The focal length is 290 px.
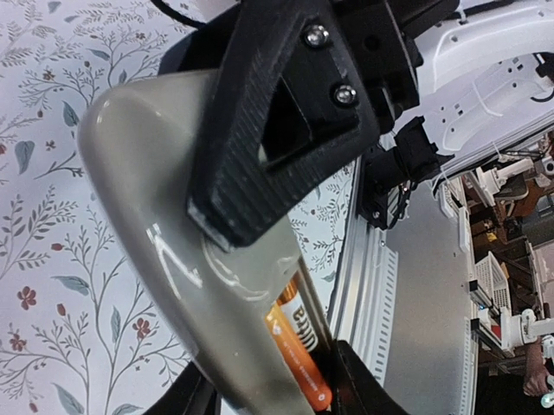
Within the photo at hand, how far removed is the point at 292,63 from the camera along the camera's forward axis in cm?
8.4

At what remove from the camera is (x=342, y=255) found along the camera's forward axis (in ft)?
1.252

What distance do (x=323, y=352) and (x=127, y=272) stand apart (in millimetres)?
188

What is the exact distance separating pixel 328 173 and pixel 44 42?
355 mm

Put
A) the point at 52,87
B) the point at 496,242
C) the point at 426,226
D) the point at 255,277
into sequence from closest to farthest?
the point at 255,277 → the point at 52,87 → the point at 426,226 → the point at 496,242

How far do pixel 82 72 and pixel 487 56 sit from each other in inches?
15.23

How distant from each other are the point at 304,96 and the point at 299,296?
2.45 inches

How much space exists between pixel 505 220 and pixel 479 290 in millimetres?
2911

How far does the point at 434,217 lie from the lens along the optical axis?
628 mm

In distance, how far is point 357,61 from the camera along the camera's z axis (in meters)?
0.096

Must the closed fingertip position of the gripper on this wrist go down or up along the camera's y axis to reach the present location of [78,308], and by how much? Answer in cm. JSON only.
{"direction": "down", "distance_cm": 2.8}

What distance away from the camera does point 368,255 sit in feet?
1.360

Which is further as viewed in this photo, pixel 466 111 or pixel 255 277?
pixel 466 111

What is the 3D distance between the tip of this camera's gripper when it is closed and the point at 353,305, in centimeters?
29.5

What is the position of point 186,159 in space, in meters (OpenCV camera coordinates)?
(-0.016, -0.008, 0.053)

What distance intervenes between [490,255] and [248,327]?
1263mm

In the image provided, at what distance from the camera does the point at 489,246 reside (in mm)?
2506

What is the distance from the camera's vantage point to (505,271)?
239.4 centimetres

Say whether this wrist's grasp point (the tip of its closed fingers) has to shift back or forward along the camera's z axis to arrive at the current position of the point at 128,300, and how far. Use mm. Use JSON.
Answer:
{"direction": "forward", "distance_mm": 117}

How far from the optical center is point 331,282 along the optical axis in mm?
350

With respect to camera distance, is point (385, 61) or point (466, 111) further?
point (466, 111)

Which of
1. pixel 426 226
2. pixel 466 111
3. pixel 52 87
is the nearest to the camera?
pixel 52 87

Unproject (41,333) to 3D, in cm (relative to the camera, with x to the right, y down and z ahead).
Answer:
(-17.2, 9.6, 15.7)

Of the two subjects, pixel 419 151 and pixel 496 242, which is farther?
pixel 496 242

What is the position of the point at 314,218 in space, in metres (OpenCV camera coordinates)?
(0.051, 0.019, 0.376)

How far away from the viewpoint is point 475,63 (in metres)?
0.183

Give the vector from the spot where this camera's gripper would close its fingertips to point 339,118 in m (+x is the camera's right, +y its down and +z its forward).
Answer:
(0.021, -0.081, 0.001)
